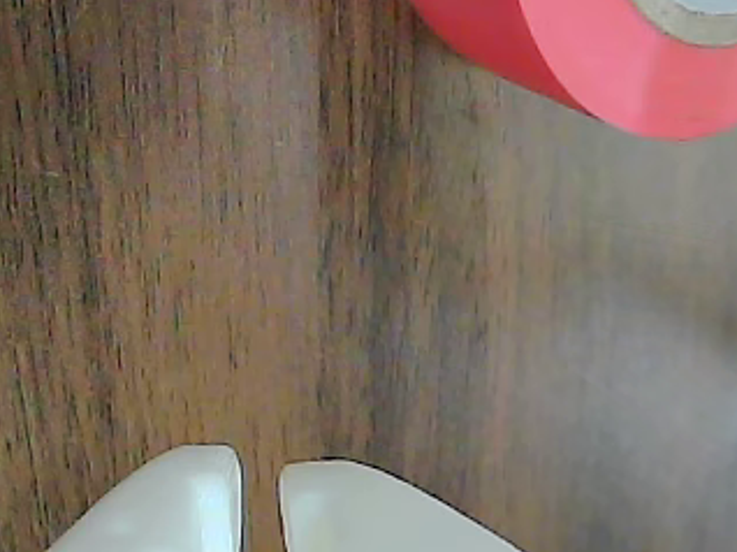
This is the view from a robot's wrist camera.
The spot at <443, 56> lies at roughly 165 mm from the camera.
Seen from the camera, the spot at <399, 49> lies at a depth of 160 mm.
A string stretched from the spot at <86, 140> to the spot at <15, 400> would measure 42 mm.
The spot at <31, 339> is at a depth of 150 mm.
Along the camera's viewing axis, the spot at <202, 84> is 147 mm out.
The distance from the camera to the spot at <86, 140> comes out to 142 mm.
